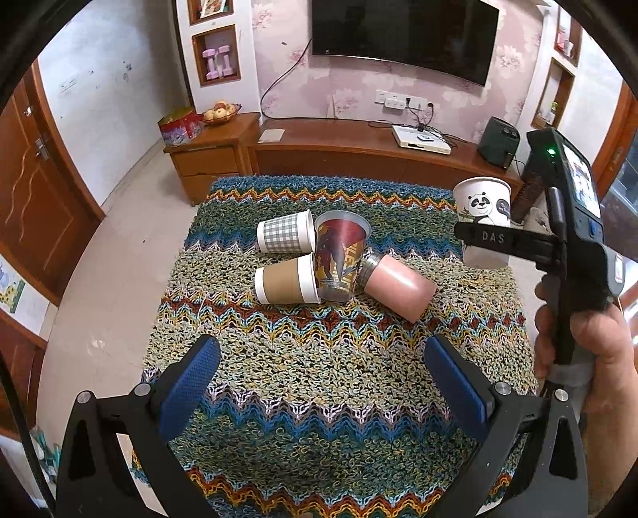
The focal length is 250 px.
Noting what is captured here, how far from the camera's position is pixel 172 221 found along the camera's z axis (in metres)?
1.381

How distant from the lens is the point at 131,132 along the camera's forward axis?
1537mm

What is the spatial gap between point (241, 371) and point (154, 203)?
1756 mm

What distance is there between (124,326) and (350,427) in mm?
1309

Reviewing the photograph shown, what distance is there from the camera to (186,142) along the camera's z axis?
3.461ft

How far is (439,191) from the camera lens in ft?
1.691

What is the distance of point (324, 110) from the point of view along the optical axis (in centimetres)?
135.5

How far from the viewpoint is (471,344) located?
1.042ft

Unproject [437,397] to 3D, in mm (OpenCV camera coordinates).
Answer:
(163, 182, 276)

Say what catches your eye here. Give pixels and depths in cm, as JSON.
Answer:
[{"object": "checked cup", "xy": [283, 235], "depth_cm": 36.8}, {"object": "pink cup", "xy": [397, 287], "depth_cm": 31.3}, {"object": "printed plastic cup", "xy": [339, 255], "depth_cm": 32.9}, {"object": "wooden TV bench", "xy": [359, 152], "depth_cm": 119.3}, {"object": "side cabinet", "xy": [207, 155], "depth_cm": 112.9}, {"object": "brown-sleeved cup", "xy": [285, 281], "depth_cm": 31.7}]

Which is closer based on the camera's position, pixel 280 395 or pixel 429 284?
pixel 280 395

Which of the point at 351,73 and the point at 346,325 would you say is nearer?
the point at 346,325

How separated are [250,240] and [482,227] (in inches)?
14.58

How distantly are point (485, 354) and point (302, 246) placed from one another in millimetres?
339

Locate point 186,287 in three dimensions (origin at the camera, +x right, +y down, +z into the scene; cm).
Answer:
(-22.7, 3.7, 37.5)

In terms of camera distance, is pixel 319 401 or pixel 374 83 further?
pixel 374 83

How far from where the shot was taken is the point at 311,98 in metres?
1.287

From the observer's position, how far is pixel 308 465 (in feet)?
0.760
